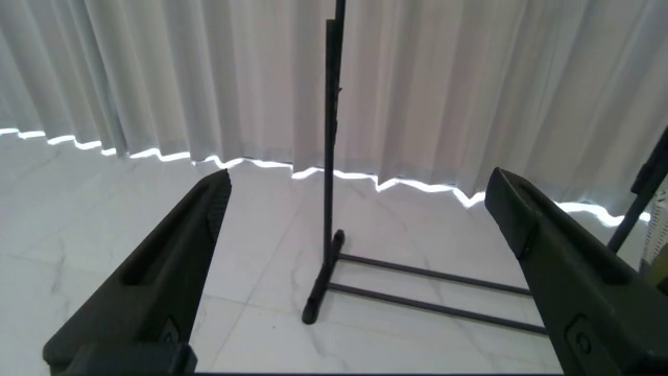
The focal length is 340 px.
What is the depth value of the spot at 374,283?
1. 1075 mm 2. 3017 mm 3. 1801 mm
1.
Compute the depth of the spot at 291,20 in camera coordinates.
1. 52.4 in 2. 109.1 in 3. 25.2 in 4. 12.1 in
1.
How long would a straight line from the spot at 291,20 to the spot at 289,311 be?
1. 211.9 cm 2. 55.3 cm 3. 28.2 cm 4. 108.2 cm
4.
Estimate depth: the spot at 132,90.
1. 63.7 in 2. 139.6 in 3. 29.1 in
1.
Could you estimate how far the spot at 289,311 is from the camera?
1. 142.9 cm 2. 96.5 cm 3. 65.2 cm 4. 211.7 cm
2.
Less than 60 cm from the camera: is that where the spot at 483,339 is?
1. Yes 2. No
2.
